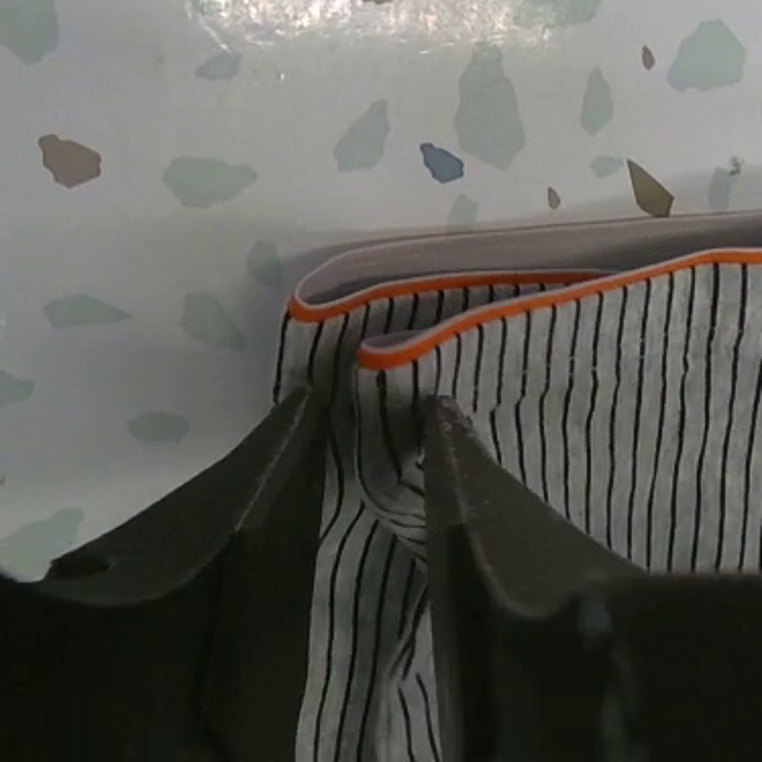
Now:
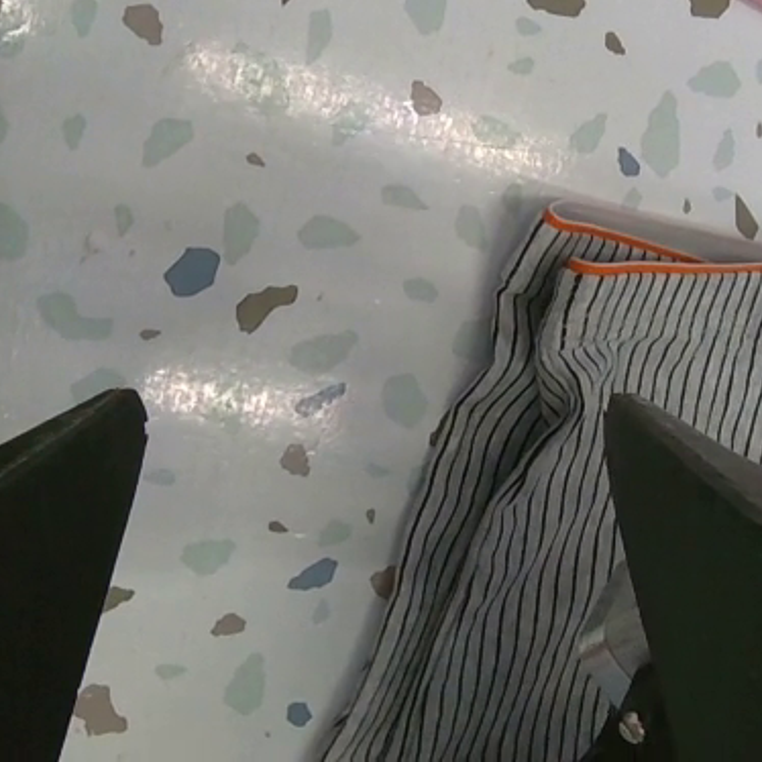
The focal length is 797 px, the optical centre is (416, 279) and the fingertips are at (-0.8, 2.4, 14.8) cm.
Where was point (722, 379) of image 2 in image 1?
[667, 417]
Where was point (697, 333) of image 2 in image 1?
[608, 369]
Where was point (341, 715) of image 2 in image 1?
out of view
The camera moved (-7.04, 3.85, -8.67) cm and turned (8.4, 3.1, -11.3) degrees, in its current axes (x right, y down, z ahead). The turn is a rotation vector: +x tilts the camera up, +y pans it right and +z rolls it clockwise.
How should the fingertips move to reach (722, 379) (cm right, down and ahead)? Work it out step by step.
Match in image 1: (667, 417)
Lens distortion: small
Without the rotation = (667, 417) rotated by (-8.4, -3.1, 11.3) degrees = (586, 582)
Shift in y = 582 - 379 = 203 px
Pixels from centre = 582 - 279 = 303 px
Depth = (focal length * move down - pixels from centre * move ahead) / shift = (797 * 3.85 - 303 * (-8.67)) / 203 = (3068.45 - (-2627.01)) / 203 = 5695.46 / 203 = 28.1 cm
Right of the camera = (x - centre x) * depth / focal length = (722 - 416) * 28.1 / 797 = 10.8 cm
Down from the camera = (y - centre y) * depth / focal length = (379 - 279) * 28.1 / 797 = 3.5 cm
Offset = (right, down, depth) - fingertips = (10.8, 3.5, 28.1) - (-0.8, 2.4, 14.8) = (11.6, 1.1, 13.3) cm
Between the fingers? no
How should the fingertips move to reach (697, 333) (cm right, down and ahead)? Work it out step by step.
Match in image 1: (608, 369)
Lens distortion: small
Without the rotation = (608, 369) rotated by (-8.4, -3.1, 11.3) degrees = (535, 521)
Shift in y = 521 - 333 = 188 px
Pixels from centre = 521 - 279 = 242 px
Depth = (focal length * move down - pixels from centre * move ahead) / shift = (797 * 3.85 - 242 * (-8.67)) / 188 = (3068.45 - (-2098.14)) / 188 = 5166.59 / 188 = 27.5 cm
Right of the camera = (x - centre x) * depth / focal length = (697 - 416) * 27.5 / 797 = 9.7 cm
Down from the camera = (y - centre y) * depth / focal length = (333 - 279) * 27.5 / 797 = 1.9 cm
Offset = (right, down, depth) - fingertips = (9.7, 1.9, 27.5) - (-0.8, 2.4, 14.8) = (10.5, -0.5, 12.7) cm
Between the fingers? no
